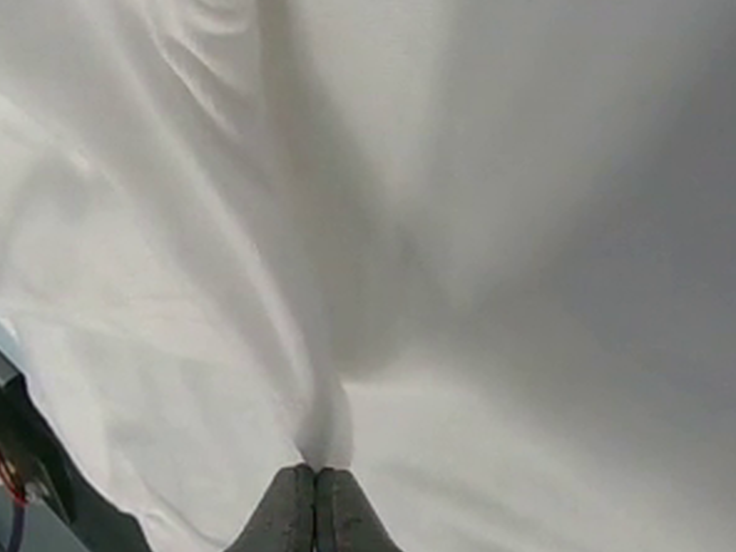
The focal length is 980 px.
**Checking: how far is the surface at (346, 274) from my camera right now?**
7.6 inches

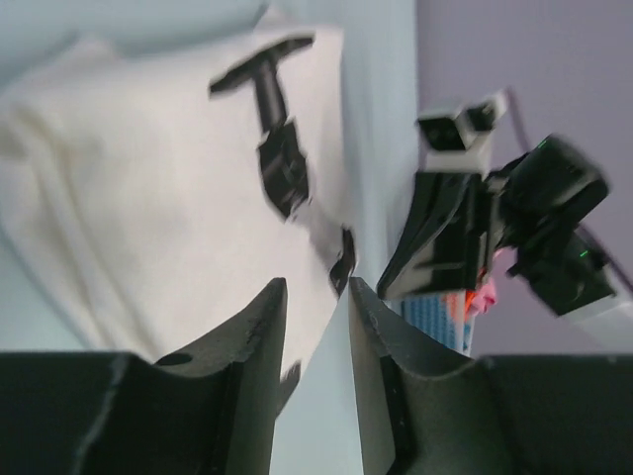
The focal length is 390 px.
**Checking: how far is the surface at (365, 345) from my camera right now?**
3.4 inches

